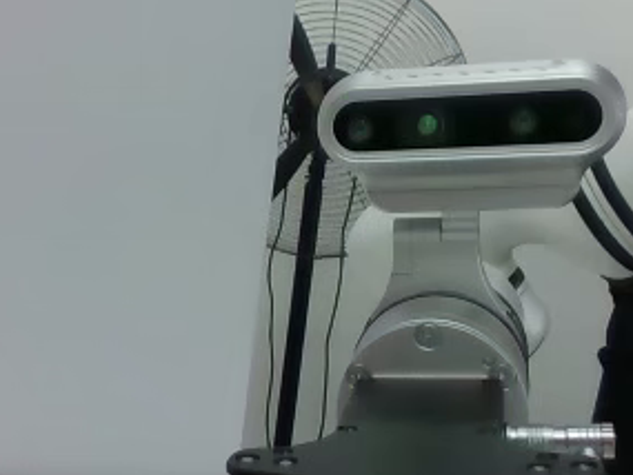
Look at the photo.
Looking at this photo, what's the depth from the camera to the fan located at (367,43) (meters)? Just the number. 2.316
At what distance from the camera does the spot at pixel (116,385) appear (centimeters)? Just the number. 84.0
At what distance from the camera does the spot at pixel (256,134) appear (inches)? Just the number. 32.4
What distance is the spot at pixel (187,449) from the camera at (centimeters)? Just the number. 84.7
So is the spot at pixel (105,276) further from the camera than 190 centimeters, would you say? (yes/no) No
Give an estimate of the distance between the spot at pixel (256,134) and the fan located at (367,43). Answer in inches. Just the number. 59.9
